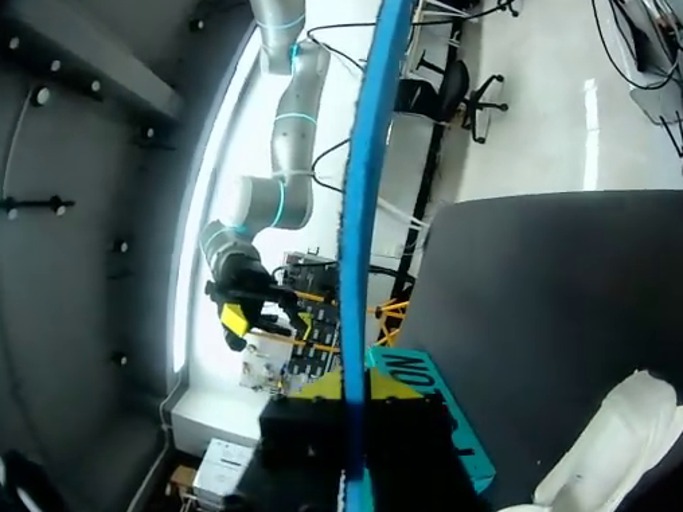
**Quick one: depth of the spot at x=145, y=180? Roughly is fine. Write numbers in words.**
two hundred fifty-two centimetres

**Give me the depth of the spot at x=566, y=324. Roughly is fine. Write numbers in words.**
twenty-seven centimetres

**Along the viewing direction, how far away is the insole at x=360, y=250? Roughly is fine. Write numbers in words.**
eight centimetres

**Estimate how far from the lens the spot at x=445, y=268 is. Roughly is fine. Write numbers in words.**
sixty-nine centimetres

